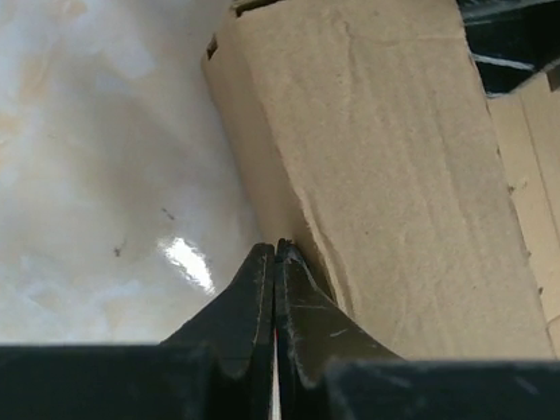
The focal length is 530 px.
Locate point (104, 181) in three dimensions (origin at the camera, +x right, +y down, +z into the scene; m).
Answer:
(-0.065, -0.011, 0.193)

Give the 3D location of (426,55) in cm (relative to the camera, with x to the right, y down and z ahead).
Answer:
(3.4, -3.5, 12.0)

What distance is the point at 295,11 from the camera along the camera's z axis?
114 mm

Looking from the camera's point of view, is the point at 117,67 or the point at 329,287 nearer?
the point at 329,287

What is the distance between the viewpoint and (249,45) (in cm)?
11.3

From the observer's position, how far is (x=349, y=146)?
121 mm

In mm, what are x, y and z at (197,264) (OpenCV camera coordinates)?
(-34, 22, 214)

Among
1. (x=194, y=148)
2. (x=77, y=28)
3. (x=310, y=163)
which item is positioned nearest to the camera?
(x=310, y=163)

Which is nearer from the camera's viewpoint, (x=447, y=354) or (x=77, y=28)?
(x=447, y=354)

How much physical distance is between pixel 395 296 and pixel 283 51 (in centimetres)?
6.4

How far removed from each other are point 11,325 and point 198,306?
2.76 inches

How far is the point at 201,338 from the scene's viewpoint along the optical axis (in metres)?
0.08

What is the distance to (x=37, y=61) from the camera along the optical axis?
0.18 m

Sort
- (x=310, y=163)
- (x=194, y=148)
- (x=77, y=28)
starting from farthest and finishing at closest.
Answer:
1. (x=194, y=148)
2. (x=77, y=28)
3. (x=310, y=163)

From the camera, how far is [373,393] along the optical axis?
0.03 metres

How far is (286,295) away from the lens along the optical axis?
10.3 centimetres

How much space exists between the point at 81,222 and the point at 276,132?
0.352 feet

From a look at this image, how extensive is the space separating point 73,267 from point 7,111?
0.199 feet

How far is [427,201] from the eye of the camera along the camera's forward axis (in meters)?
0.13

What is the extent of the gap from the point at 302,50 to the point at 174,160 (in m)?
0.10

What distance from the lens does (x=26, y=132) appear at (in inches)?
7.06

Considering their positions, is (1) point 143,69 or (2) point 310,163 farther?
(1) point 143,69

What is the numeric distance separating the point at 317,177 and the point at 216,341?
0.05 m
